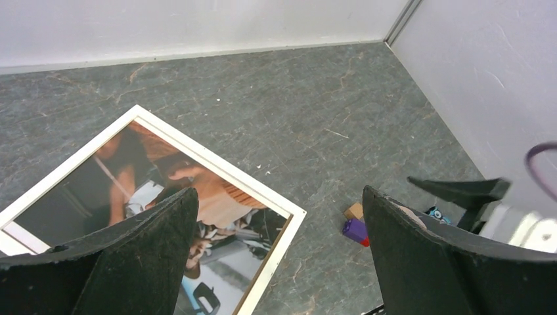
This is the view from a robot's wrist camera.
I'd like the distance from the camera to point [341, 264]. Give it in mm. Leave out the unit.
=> 570
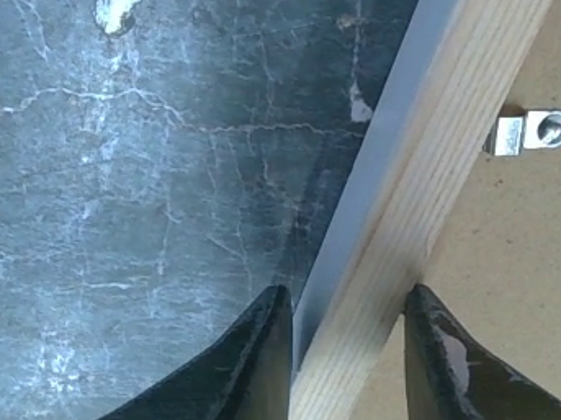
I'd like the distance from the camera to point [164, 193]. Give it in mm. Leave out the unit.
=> 146
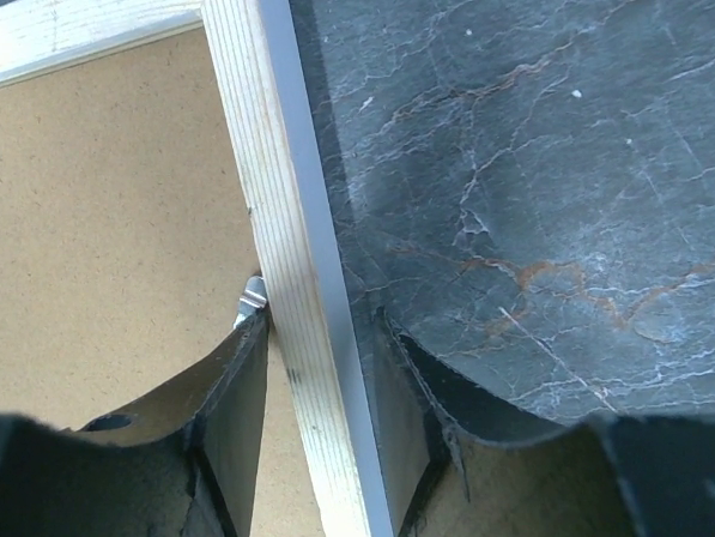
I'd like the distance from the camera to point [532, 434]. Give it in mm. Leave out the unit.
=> 70
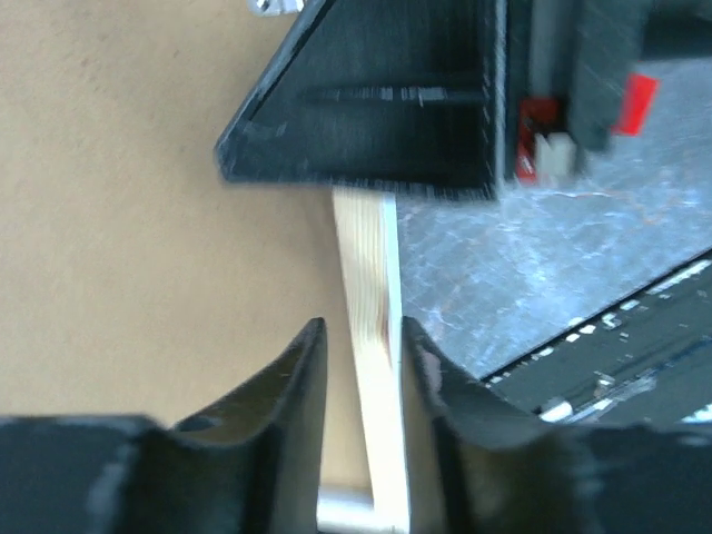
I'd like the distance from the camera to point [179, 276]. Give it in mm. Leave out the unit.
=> 317
